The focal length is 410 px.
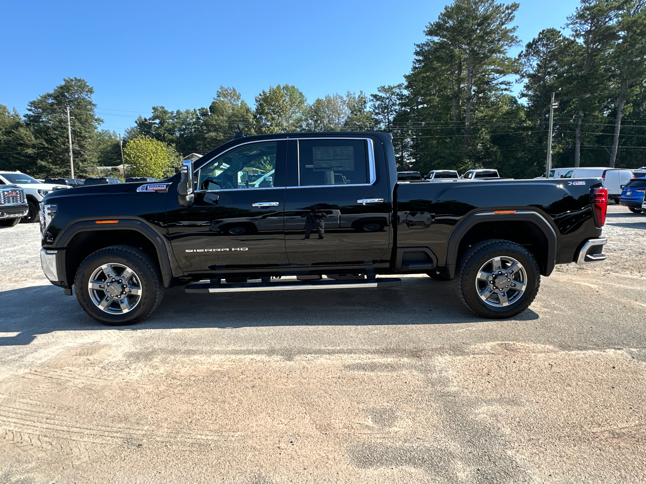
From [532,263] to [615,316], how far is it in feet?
4.01

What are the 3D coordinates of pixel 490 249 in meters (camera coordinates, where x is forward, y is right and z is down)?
(4.39, 1.79, 0.08)

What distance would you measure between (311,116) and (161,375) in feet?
243

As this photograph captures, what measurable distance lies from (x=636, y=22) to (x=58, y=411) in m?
50.3

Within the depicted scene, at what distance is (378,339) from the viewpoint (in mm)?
4023

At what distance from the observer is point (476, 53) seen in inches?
1700

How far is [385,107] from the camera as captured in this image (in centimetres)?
6650

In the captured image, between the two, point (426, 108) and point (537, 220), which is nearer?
point (537, 220)

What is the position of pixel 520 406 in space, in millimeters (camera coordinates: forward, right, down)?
(2838, 1366, 1137)

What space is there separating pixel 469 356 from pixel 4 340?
177 inches

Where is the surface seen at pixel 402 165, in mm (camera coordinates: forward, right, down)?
(56125, 10902, -10405)

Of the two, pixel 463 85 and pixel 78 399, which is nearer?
pixel 78 399

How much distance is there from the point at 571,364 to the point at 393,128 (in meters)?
59.1

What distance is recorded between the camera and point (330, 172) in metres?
4.45

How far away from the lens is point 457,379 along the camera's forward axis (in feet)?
10.6

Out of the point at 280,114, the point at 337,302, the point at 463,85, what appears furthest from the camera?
the point at 280,114

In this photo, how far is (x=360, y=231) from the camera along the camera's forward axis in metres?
4.32

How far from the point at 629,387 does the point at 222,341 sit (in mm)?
3416

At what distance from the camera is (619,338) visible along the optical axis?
3965 mm

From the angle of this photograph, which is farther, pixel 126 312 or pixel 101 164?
pixel 101 164

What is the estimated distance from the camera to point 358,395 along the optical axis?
3002mm

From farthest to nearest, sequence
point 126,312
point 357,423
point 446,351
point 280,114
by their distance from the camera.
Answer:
point 280,114
point 126,312
point 446,351
point 357,423

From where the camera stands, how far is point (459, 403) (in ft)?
9.50
